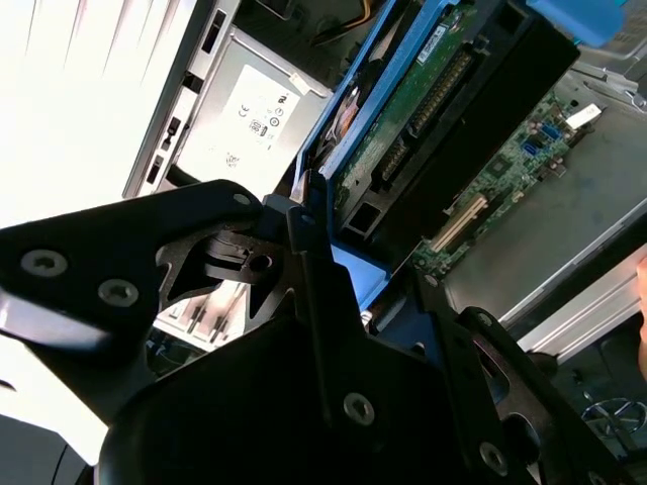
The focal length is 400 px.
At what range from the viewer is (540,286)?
338mm

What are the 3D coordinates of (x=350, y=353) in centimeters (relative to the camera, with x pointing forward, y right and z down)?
(7.7, 0.6, 2.2)

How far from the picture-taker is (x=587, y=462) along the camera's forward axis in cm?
8.4

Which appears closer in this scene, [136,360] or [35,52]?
[136,360]

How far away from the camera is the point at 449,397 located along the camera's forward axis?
0.079 metres

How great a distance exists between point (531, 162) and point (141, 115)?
43.6 centimetres

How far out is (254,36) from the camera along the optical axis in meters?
0.260

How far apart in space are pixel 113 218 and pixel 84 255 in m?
0.012

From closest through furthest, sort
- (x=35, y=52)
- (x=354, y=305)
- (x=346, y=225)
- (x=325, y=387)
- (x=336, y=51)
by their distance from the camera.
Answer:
(x=325, y=387)
(x=354, y=305)
(x=346, y=225)
(x=336, y=51)
(x=35, y=52)

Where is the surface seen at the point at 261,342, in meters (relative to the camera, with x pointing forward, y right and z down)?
(0.076, -0.011, 0.019)

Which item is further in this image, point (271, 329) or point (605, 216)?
point (605, 216)

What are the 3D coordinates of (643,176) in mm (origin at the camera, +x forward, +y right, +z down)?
(327, 266, -53)

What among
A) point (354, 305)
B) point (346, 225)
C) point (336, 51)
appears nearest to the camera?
point (354, 305)

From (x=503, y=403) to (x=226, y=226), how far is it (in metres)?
0.083

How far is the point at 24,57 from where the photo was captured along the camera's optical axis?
428 millimetres

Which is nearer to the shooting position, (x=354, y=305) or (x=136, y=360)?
(x=136, y=360)

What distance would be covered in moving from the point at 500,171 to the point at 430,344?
1.300 feet

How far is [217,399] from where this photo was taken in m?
0.063

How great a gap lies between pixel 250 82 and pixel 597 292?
20.89 inches

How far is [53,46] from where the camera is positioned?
1.377 ft

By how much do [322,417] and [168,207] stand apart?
2.27 inches

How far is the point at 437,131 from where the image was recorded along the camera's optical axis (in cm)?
10.9

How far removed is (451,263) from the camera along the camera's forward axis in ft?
1.661
